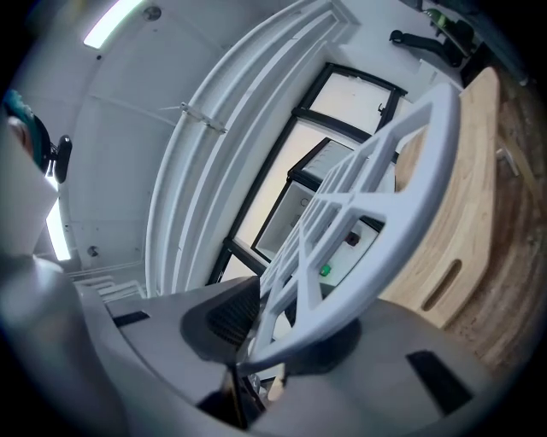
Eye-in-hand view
farther from viewpoint pixel column 303, row 120 vs the shelf at column 359, row 230 ... pixel column 303, row 120
pixel column 267, row 126 camera distance ... 102.4 cm
depth reading for pixel column 159, row 266 ... 111.5 cm
